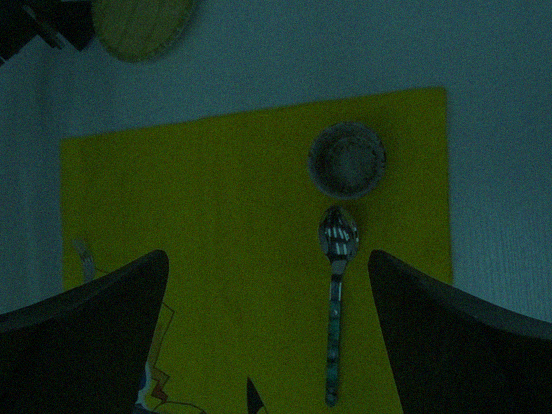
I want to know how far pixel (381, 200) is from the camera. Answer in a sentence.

The distance between the lens and pixel (381, 200) is 33.2 centimetres.

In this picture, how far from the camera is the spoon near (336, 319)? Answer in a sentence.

The spoon near (336, 319) appears at a camera distance of 34.4 centimetres.

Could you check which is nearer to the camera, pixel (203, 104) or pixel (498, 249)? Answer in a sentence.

Of pixel (203, 104) and pixel (498, 249), the camera is closer to pixel (498, 249).

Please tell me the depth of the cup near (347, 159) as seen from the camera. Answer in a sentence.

The z-distance from the camera to the cup near (347, 159) is 33.9 centimetres.

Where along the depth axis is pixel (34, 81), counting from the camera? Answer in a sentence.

Along the camera's viewing axis, pixel (34, 81) is 54.9 centimetres out.

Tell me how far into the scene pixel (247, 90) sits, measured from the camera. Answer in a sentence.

The camera's distance to pixel (247, 90) comes out to 39.0 centimetres.

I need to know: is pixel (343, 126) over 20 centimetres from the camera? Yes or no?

Yes

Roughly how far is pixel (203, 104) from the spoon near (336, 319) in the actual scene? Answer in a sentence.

The actual distance between pixel (203, 104) and the spoon near (336, 319) is close to 29.4 centimetres.

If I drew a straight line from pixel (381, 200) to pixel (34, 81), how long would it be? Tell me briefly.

Straight-line distance, pixel (381, 200) to pixel (34, 81): 58.2 centimetres.

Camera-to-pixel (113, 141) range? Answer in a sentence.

Pixel (113, 141) has a depth from the camera of 47.8 centimetres.

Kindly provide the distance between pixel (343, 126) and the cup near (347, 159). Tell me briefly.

Straight-line distance, pixel (343, 126) to the cup near (347, 159): 4.1 centimetres.

